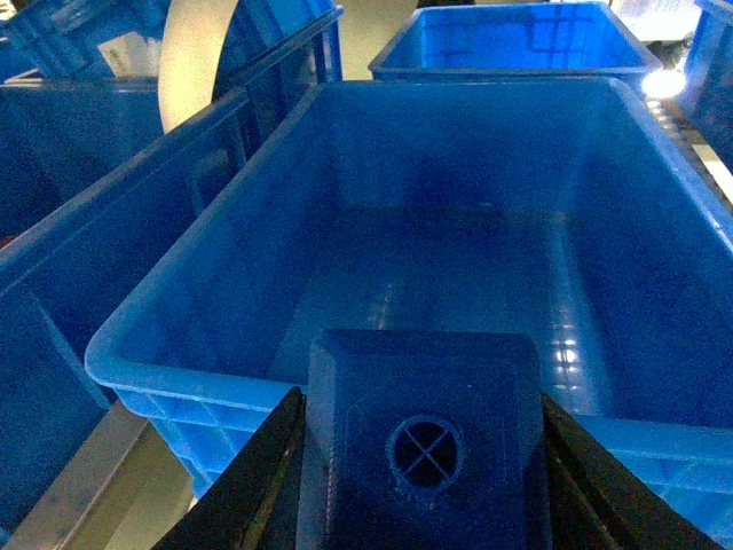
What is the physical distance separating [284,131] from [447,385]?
406 mm

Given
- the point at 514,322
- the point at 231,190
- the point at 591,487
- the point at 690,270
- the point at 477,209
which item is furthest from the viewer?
the point at 477,209

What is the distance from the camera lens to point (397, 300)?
1.569 feet

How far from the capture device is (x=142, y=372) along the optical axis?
208mm

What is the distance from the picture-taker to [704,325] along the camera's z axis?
264 millimetres

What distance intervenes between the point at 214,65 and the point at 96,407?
355mm

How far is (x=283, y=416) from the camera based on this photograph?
80mm

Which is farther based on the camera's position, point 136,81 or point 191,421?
point 136,81

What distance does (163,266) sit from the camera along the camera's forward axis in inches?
10.72

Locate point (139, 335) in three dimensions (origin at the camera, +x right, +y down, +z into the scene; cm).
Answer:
(-12.3, 2.6, 23.8)

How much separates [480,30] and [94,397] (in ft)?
2.879

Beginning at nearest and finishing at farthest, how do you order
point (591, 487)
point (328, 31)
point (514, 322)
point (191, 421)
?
point (591, 487), point (191, 421), point (514, 322), point (328, 31)

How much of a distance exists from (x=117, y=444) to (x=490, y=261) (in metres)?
0.391

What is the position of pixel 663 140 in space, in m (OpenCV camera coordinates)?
(0.220, -0.111, 0.353)

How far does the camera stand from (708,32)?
0.728 metres

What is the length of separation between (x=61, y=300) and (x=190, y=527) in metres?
0.333

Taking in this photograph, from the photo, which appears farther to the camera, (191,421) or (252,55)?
(252,55)

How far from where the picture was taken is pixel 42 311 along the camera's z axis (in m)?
0.314

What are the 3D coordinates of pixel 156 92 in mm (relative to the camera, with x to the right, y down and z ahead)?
(-273, -240, 572)

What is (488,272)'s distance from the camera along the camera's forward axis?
0.501 m

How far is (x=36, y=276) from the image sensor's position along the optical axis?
0.304 meters

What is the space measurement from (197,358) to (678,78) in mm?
955

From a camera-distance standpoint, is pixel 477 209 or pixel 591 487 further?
pixel 477 209
